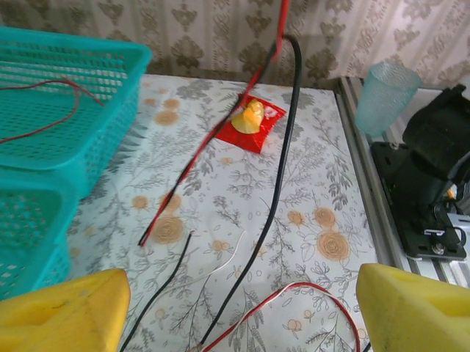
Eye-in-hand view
For the fingertips to be even with the red packet, the arm must advance 34.7 centimeters.
The forward distance from the fingertips along the gripper's pointing direction to the teal basket seen at (76, 149) is 19.4 centimeters.
The lateral offset of the teal basket seen at (76, 149) from the gripper fingertips is 16.2 centimeters to the left.
